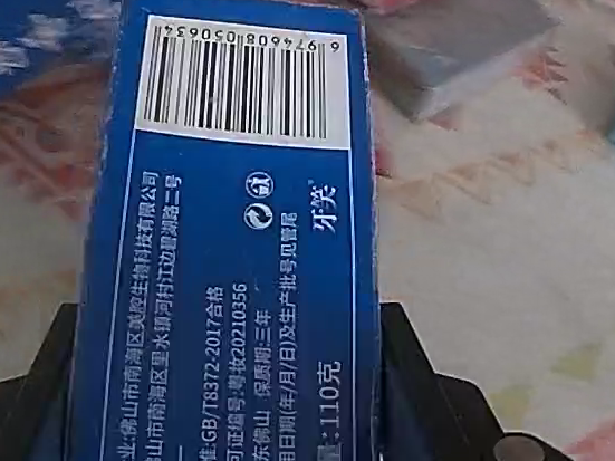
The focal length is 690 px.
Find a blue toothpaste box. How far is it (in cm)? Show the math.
Location: (227, 335)
Opposite edges: (76, 343), (379, 365)
Span in the image = √((379 - 76)² + (365 - 343)²) = 304 px
True span ≈ 4.5 cm
Depth = focal length · true span / span in the image = 690 · 4.5 / 304 = 10.2 cm
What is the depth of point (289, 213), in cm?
10.8
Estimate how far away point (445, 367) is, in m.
0.172
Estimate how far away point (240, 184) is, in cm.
11.0
